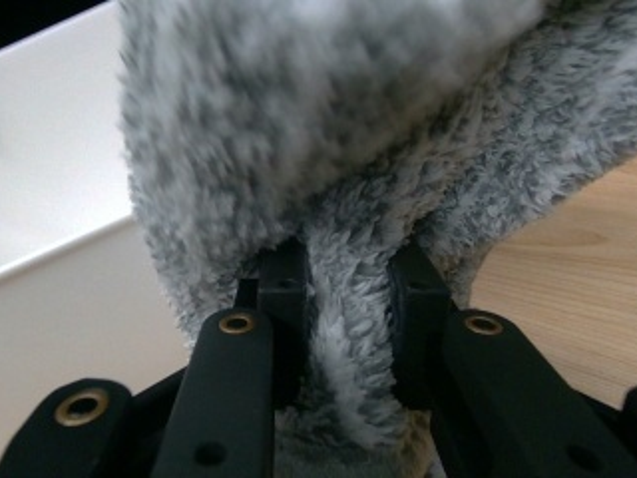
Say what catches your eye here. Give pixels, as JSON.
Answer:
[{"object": "fluffy grey cloth", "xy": [349, 128]}]

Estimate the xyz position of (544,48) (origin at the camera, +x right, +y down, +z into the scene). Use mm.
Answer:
(38, -32, 75)

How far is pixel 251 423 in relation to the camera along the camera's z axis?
52 mm

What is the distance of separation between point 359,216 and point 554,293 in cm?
17.0

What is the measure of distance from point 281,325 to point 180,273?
0.028 metres

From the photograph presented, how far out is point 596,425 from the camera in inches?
2.08

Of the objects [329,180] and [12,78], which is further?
[12,78]

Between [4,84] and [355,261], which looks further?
[4,84]

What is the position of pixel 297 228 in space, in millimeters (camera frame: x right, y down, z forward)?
(-4, -2, 88)

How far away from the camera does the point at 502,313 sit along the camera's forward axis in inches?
8.38

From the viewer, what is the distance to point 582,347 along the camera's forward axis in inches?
7.64

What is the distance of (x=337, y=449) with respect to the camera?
83mm

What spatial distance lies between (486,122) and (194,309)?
71 millimetres

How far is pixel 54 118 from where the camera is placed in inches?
9.58

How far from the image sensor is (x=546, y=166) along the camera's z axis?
0.263 feet

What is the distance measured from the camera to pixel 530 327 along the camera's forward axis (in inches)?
8.07

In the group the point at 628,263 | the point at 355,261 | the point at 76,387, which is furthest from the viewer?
the point at 628,263

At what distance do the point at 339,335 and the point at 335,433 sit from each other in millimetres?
19
